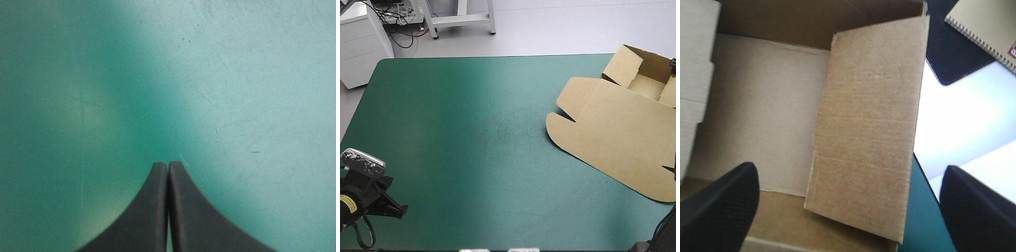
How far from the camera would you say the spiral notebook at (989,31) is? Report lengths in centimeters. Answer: about 43.4 centimeters
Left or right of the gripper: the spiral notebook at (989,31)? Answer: right
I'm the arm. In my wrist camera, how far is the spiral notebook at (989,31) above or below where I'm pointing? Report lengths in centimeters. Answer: up: 4.7 centimeters
